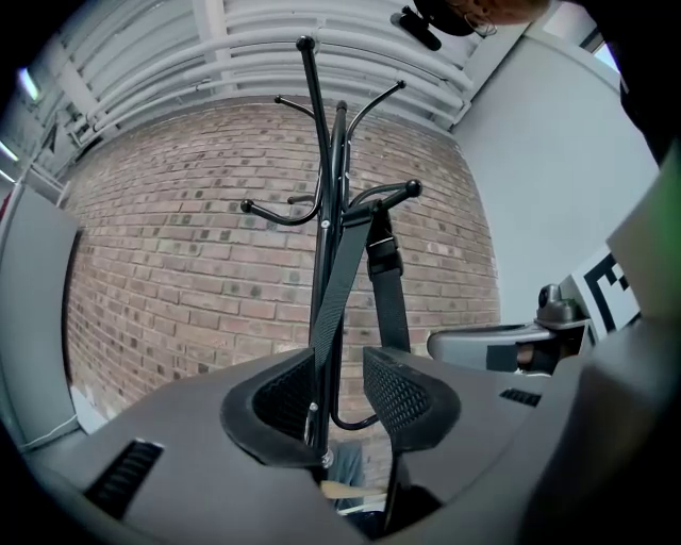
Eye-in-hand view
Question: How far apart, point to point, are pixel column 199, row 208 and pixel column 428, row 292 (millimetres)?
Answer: 951 mm

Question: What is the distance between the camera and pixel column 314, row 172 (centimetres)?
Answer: 59.7 cm

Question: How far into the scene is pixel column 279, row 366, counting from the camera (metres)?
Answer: 0.080 m

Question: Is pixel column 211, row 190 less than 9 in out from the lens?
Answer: no

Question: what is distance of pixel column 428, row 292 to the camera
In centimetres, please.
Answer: 57.1 cm

